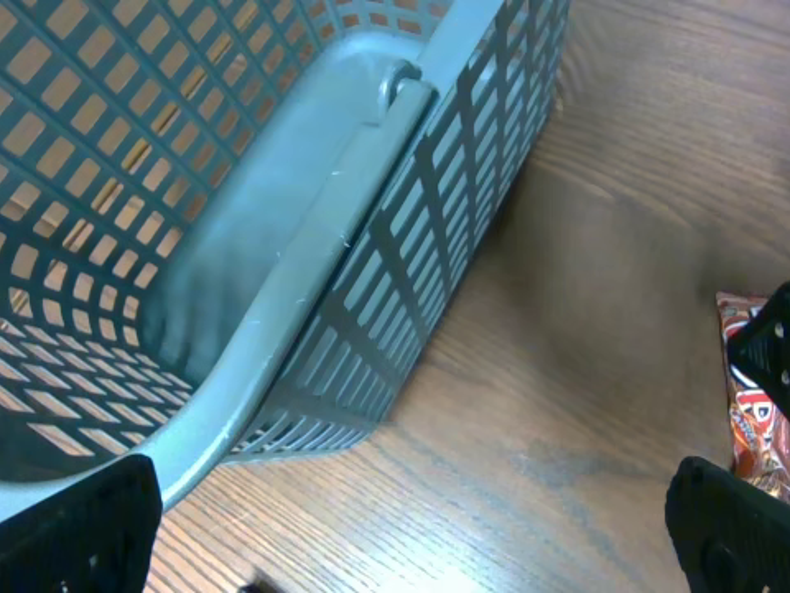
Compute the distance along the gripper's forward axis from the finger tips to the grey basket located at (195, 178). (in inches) 14.5 inches
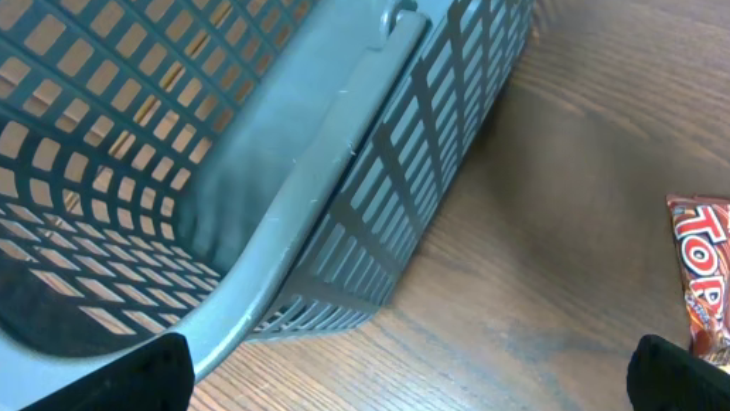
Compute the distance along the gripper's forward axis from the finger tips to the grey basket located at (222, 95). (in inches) 14.6 inches
